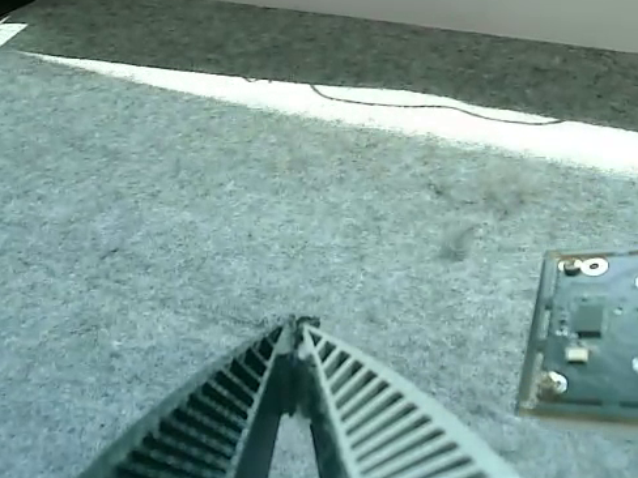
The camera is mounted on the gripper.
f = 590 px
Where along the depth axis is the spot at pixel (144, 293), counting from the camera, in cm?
About 26.8 cm
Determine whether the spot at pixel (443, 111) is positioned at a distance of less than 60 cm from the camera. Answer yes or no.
Yes
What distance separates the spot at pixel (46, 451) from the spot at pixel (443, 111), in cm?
About 27.4 cm
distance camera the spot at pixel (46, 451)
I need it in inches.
About 8.5 in
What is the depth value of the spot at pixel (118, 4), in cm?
About 50.2 cm
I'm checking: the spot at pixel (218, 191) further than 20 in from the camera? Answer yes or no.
No
